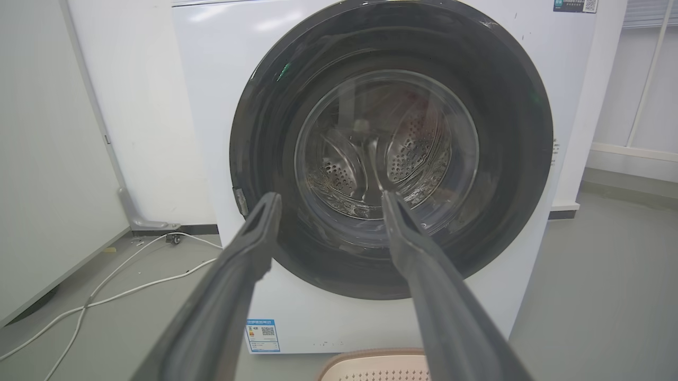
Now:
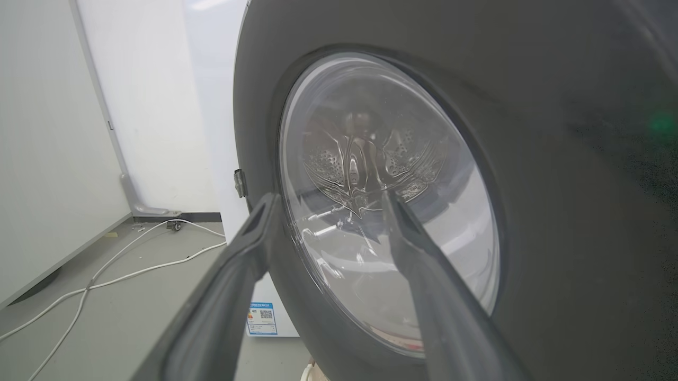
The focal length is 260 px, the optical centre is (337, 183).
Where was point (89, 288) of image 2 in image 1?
[87, 306]
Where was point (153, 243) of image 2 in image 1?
[153, 257]
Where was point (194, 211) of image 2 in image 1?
[193, 223]
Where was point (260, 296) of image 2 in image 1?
[260, 313]
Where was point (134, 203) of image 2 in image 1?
[132, 217]
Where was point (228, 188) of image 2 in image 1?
[225, 200]
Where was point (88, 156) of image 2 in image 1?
[85, 171]
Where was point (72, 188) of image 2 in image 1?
[69, 204]
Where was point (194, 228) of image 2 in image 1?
[193, 241]
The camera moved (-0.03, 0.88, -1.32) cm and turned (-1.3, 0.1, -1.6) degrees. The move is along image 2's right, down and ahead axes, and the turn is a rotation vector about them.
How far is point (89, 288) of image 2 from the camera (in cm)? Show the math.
In image 1: (87, 306)
Lens distortion: too large to triangulate
Depth: about 81.9 cm
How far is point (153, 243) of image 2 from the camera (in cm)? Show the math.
In image 1: (153, 257)
Lens distortion: small
With the camera's turn undone = (153, 257) rotated by (1.3, -0.1, 1.6) degrees = (152, 246)
Parallax in y = 246 - 243 = 3 px, too small to triangulate
Depth: about 104.7 cm
